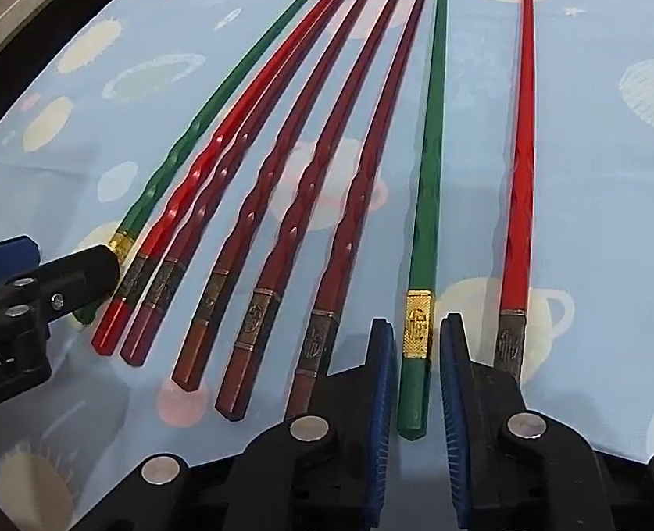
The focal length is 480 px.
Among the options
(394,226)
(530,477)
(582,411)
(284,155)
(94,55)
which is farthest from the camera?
(94,55)

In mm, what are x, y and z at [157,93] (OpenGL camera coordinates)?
(-96, 90, -242)

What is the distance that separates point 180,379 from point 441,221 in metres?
0.095

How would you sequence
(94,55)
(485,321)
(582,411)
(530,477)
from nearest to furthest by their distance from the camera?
(530,477)
(582,411)
(485,321)
(94,55)

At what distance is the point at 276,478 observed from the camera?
0.067 m

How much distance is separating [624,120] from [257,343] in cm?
14.6

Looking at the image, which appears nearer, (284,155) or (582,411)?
(582,411)

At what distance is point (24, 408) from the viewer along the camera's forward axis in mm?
162

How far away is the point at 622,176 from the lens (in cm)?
13.3

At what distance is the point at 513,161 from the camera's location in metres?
0.150

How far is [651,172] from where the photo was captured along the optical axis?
5.12 inches

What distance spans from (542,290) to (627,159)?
59 mm

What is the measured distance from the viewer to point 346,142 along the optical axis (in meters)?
0.177

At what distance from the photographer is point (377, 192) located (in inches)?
6.32

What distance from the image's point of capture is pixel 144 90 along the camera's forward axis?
0.249m

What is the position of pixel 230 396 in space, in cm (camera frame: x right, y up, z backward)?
(-2.9, -3.8, -13.5)

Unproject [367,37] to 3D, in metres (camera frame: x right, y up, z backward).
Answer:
(0.016, 0.105, -0.207)

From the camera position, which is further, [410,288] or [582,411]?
[410,288]

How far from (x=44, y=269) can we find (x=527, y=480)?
148 millimetres

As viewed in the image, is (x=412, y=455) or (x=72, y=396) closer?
(x=412, y=455)

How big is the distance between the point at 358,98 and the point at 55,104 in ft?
0.761

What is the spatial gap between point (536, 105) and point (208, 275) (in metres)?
0.133

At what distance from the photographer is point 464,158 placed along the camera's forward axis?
6.16 inches
